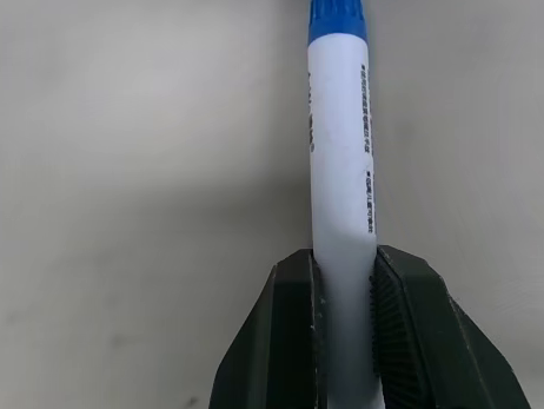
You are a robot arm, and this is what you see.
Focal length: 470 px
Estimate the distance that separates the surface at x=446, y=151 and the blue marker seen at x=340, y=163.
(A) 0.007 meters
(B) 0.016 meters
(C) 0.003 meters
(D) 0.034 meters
D
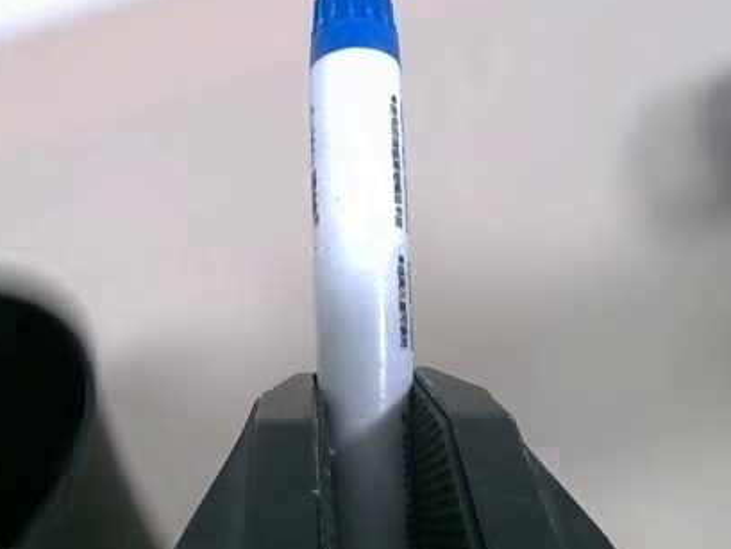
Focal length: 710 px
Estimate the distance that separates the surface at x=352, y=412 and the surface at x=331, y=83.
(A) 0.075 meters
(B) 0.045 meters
B
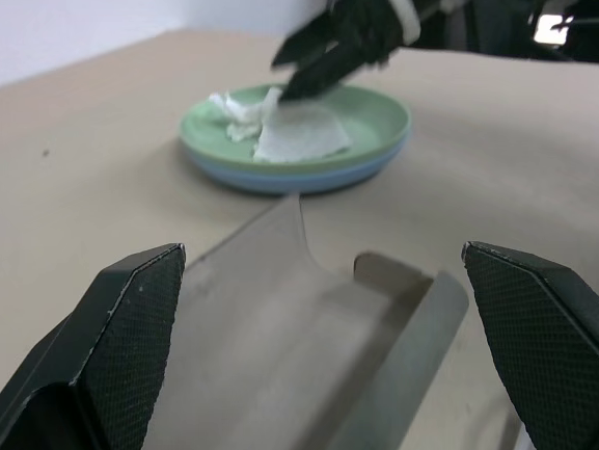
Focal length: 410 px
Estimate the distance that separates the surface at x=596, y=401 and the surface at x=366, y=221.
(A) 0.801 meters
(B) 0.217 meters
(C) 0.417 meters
B
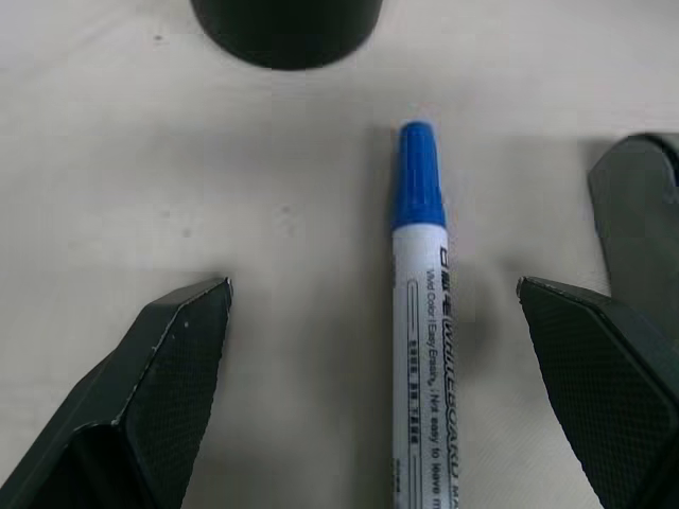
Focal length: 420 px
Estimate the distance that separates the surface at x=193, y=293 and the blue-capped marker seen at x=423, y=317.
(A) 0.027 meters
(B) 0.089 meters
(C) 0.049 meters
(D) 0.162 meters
C
